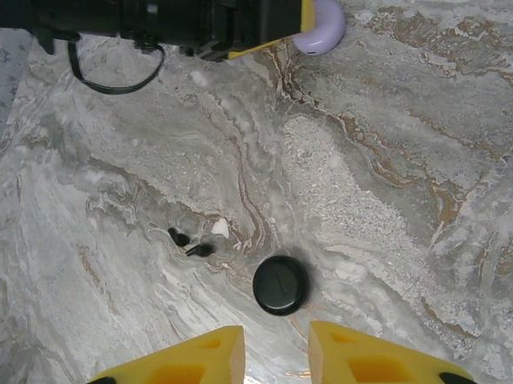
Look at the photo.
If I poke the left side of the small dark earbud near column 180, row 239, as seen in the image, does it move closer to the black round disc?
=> Yes
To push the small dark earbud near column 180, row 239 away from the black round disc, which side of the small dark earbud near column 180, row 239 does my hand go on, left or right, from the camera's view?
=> Right
